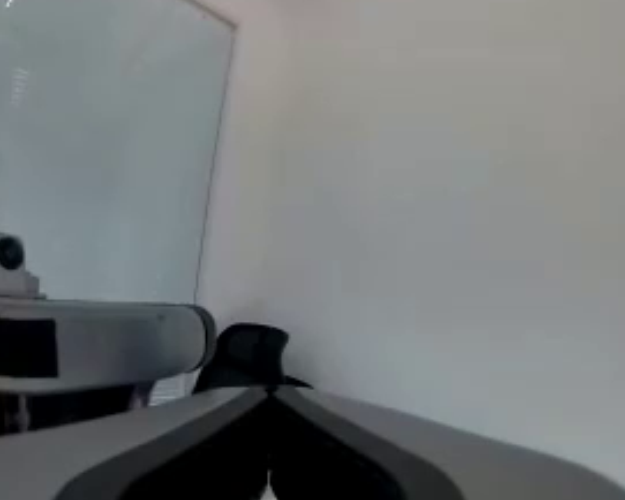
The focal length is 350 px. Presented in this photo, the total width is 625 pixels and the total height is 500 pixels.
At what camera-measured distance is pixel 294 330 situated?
4.690 feet

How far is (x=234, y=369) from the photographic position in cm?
127.3

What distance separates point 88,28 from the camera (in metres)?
0.96

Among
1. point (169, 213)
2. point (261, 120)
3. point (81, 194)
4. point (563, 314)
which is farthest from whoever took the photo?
point (261, 120)

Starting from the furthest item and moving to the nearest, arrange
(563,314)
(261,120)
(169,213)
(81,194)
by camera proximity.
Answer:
(261,120) > (169,213) > (81,194) > (563,314)

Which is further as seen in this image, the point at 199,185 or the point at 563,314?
the point at 199,185

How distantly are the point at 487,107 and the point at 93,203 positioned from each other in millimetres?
1326

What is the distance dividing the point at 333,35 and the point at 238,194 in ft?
2.88

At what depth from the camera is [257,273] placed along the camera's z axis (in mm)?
1591

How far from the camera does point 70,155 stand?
97.3 centimetres

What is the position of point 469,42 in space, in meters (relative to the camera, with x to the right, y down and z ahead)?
(0.543, -0.679, 1.014)

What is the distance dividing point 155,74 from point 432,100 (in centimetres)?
104.9

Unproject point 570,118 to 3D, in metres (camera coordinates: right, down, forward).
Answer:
(0.709, -0.337, 0.806)

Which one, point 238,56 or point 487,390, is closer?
point 487,390

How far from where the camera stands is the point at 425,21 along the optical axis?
113.1 centimetres

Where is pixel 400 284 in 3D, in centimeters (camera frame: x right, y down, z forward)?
(28.7, 11.4, 113.6)

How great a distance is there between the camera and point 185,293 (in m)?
1.33

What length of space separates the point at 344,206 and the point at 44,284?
1097 mm

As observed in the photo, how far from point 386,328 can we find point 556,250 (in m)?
0.56

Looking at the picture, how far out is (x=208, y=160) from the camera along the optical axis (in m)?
1.38

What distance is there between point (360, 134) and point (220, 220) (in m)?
0.68

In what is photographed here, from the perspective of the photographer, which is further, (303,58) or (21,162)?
(303,58)

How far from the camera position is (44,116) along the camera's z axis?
89.7 cm
